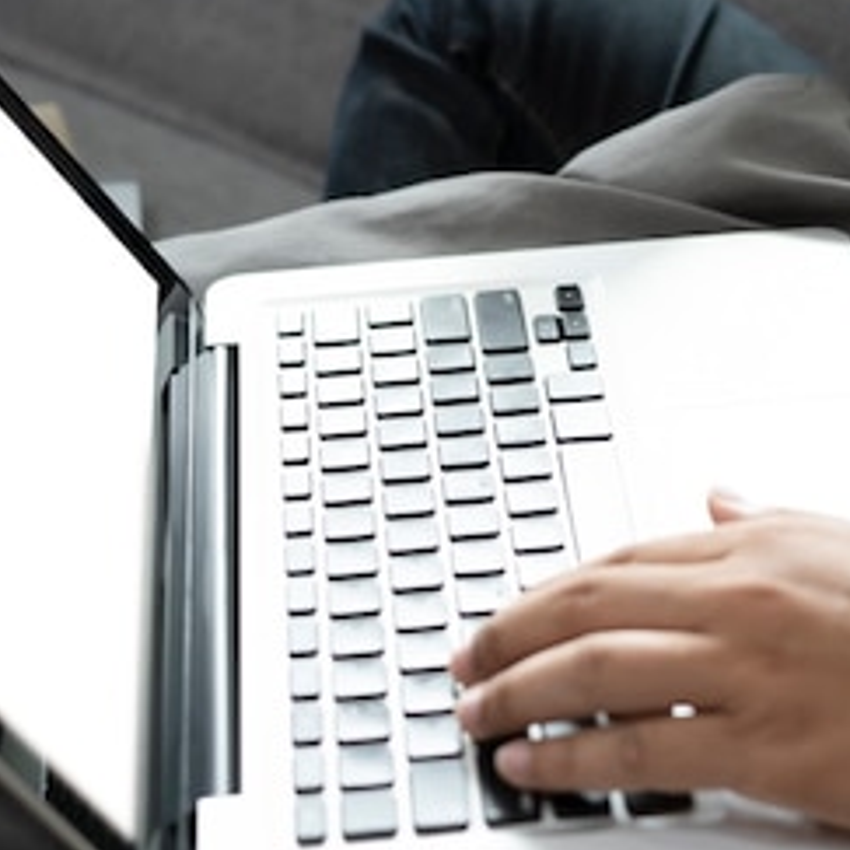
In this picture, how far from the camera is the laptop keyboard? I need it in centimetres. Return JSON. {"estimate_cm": 104.3}
